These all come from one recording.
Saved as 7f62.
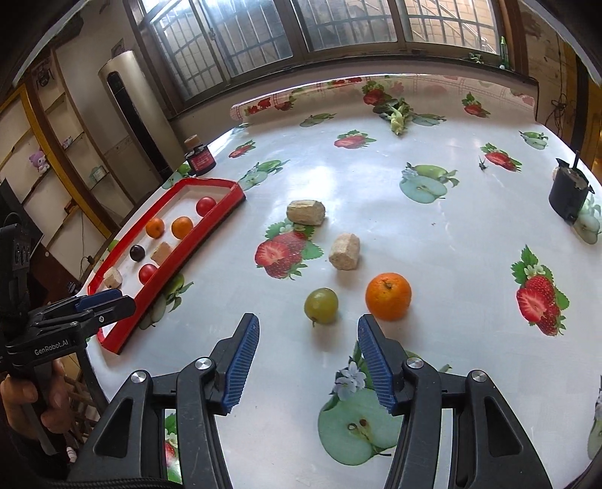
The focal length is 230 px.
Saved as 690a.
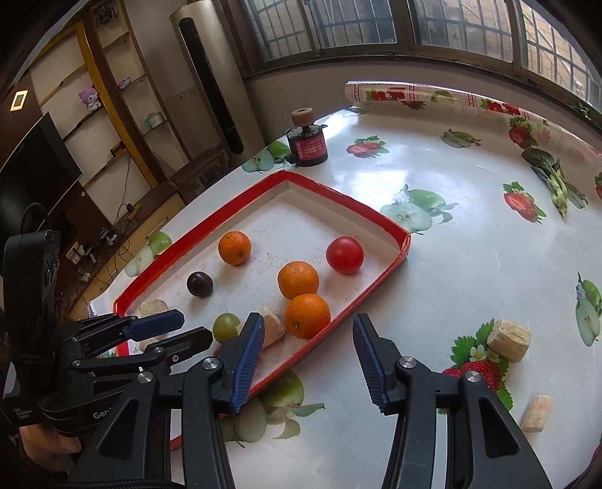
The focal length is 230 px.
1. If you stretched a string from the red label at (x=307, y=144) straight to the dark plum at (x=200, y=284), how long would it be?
0.250 meters
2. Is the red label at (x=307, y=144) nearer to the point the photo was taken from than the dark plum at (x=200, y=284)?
no
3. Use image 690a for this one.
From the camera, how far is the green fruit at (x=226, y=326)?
0.178 meters
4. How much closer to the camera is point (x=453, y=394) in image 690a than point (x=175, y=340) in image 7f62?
0.142 meters
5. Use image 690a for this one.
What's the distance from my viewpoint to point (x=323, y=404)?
0.145 meters
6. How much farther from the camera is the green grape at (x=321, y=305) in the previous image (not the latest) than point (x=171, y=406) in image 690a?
0.105 meters
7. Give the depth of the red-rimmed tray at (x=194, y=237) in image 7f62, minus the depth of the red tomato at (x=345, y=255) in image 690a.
0.079 meters
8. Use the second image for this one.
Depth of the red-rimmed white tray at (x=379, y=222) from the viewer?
0.211 meters
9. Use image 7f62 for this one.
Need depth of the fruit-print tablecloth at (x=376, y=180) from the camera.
0.277 meters
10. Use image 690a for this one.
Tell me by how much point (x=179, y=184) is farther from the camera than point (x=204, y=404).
1.214 meters
